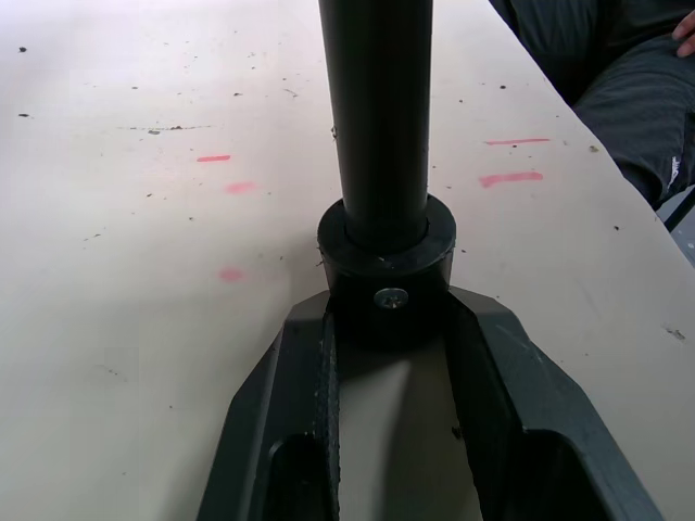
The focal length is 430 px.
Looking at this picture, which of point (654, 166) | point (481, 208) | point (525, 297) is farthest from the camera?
point (654, 166)

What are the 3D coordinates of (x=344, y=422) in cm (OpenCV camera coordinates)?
(-0.1, 3.3, 8.6)

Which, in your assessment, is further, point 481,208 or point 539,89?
point 539,89

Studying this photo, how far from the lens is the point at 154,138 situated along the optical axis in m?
0.158

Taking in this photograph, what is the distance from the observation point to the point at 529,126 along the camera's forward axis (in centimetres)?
16.0

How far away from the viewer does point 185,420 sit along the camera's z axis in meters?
0.087

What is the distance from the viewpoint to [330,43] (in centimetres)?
6.0

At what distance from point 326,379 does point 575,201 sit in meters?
0.105

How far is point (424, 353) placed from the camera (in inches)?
3.79

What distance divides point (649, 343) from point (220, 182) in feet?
0.412

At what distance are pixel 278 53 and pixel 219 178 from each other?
95 millimetres

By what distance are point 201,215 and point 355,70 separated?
8.3cm

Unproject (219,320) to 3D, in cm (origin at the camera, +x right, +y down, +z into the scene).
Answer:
(-3.1, 1.5, 10.3)

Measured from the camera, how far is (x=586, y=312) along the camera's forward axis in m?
0.103

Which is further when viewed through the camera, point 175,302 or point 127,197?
point 127,197

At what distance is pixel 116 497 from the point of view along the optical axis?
0.078 meters

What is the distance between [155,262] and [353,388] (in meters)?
0.064

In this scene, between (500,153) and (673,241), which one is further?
(500,153)

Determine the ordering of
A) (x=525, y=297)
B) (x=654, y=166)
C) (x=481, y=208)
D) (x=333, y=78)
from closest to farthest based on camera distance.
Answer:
(x=333, y=78)
(x=525, y=297)
(x=481, y=208)
(x=654, y=166)

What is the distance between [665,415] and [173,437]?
0.099 metres

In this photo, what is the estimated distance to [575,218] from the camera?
0.126 m

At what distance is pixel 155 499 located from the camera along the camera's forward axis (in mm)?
77

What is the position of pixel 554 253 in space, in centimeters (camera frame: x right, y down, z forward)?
(5.6, -0.2, 11.7)
